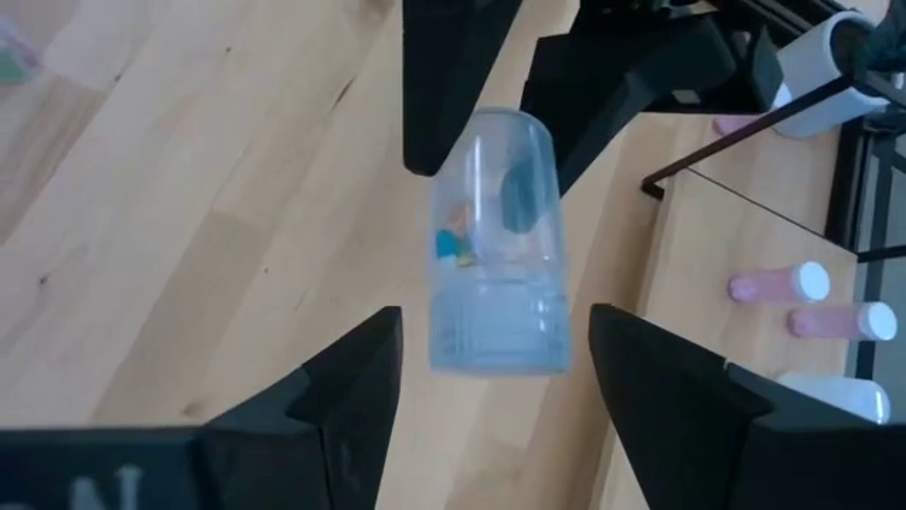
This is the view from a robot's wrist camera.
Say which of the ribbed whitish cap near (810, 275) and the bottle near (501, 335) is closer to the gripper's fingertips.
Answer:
the bottle
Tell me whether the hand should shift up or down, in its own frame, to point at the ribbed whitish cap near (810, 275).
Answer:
down
